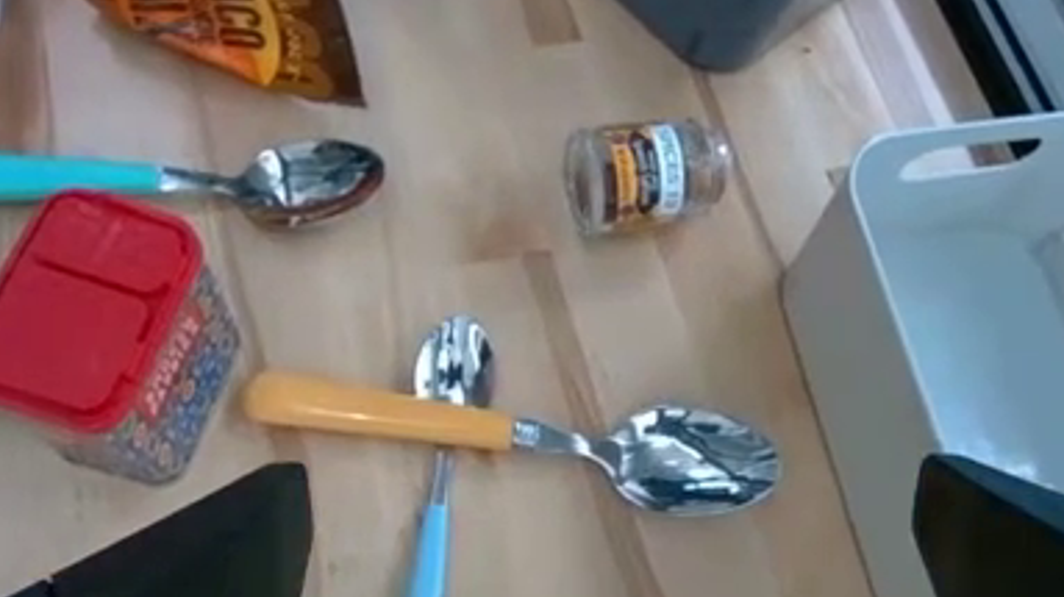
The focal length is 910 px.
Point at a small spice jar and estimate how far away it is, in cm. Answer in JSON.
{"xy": [101, 342], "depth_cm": 24.3}
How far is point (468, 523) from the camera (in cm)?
32.2
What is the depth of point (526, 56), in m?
0.396
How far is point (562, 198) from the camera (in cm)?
37.4
